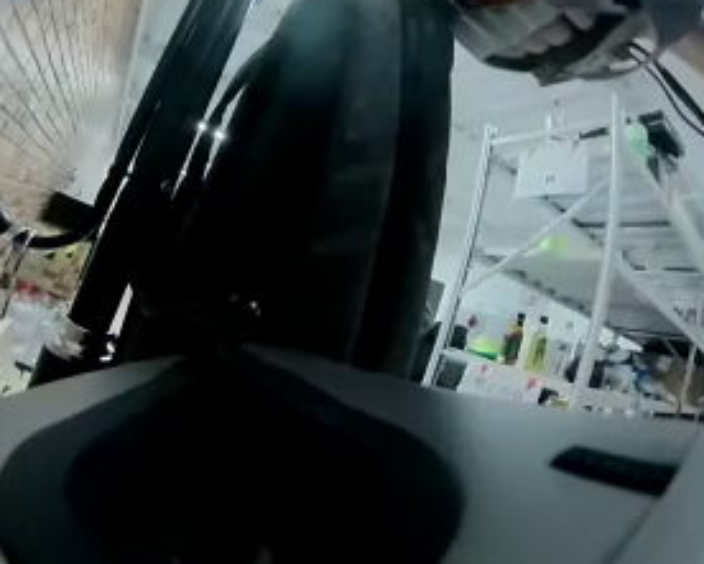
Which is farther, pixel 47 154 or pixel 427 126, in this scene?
pixel 47 154

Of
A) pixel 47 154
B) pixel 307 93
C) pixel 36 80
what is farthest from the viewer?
pixel 47 154

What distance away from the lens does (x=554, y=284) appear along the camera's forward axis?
1.95 meters

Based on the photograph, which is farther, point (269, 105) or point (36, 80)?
point (36, 80)

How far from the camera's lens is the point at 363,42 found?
0.17 metres

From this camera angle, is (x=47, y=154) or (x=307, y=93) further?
(x=47, y=154)

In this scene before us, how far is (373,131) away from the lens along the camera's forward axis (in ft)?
0.56

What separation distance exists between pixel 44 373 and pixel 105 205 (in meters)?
0.12

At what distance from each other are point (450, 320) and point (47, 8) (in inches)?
67.48

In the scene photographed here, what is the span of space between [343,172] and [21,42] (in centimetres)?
94.9

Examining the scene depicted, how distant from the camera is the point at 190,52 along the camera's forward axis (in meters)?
0.22

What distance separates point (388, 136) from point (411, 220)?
4.0 centimetres

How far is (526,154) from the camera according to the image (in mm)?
1553

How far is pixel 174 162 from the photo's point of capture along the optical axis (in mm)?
223

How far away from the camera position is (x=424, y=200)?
0.18 meters

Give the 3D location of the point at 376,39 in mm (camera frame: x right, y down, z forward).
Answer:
(19, -115, 171)

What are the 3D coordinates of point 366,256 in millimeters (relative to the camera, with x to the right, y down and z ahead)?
(6, -11, 173)

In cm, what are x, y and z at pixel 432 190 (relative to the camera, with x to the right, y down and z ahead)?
(3.9, -4.2, 18.7)

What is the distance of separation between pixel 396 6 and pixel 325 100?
7.7 centimetres

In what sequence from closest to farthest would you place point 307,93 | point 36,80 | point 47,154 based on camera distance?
1. point 307,93
2. point 36,80
3. point 47,154

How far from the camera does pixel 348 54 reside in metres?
0.17

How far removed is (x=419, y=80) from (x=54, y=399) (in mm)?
201

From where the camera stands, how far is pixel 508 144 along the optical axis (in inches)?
63.42
